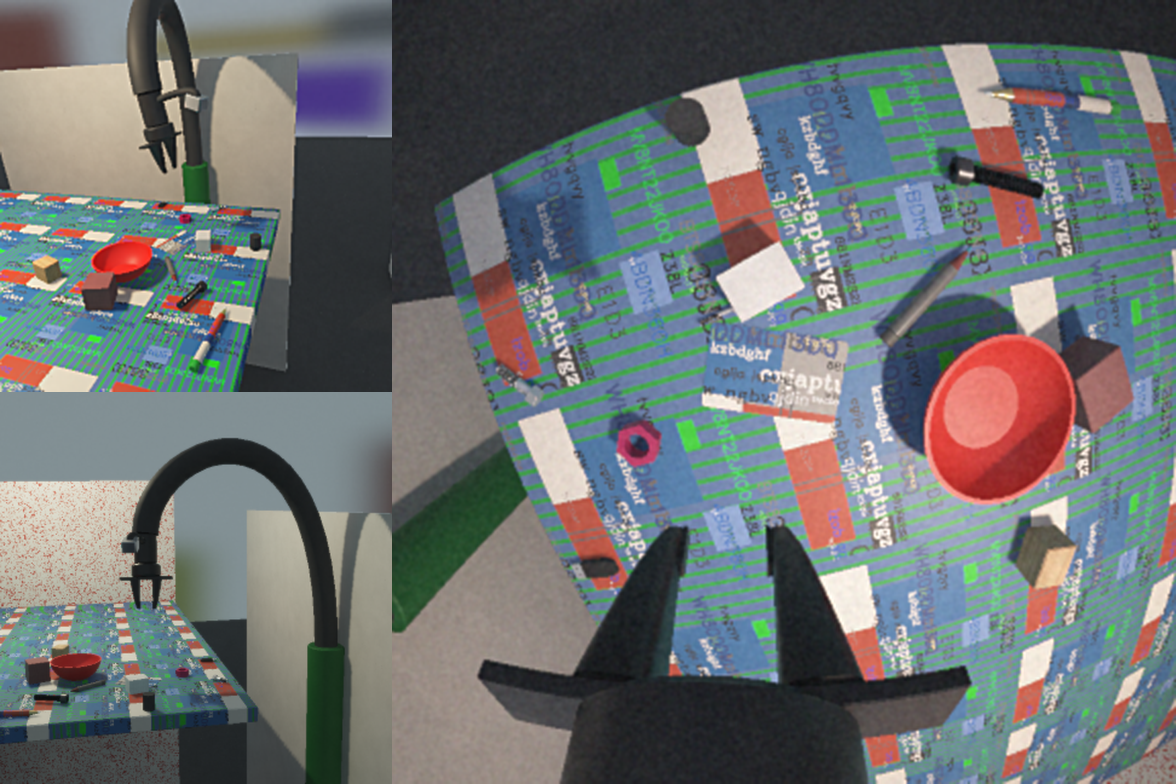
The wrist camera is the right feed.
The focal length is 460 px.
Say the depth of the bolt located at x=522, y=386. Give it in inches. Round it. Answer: ~11 in
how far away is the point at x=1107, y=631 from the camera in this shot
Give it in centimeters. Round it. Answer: ~37 cm
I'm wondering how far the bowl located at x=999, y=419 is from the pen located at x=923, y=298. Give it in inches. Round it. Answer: ~4 in
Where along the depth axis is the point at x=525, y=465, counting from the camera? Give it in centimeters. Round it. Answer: ~30 cm
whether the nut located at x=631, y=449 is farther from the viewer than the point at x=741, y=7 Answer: no
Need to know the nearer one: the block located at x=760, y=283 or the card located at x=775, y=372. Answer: the block
